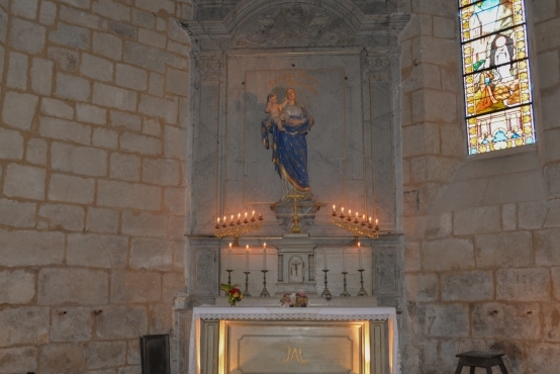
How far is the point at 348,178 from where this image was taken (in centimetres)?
773

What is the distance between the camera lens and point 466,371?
671 centimetres

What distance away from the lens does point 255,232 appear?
7615 mm

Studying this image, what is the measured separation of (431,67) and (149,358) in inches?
201

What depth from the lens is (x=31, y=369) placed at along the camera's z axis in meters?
6.26

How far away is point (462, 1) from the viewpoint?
7982 mm

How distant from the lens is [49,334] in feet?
21.1

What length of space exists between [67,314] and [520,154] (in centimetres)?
558

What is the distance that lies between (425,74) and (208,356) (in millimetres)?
4490

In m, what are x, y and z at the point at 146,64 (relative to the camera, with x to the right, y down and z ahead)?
(-1.75, -1.60, 7.65)

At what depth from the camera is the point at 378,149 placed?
7714 millimetres

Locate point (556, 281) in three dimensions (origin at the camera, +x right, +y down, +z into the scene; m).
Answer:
(2.92, 1.00, 6.16)

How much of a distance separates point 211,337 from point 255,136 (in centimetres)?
305

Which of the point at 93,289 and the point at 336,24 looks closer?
the point at 93,289

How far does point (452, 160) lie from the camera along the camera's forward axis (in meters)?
7.49

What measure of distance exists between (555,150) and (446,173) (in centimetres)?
141

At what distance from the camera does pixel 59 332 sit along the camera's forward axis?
6.50 metres

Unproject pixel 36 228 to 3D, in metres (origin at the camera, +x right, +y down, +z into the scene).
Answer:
(-2.70, 0.47, 6.48)

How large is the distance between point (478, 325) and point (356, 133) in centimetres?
288

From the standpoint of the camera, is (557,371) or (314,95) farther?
(314,95)
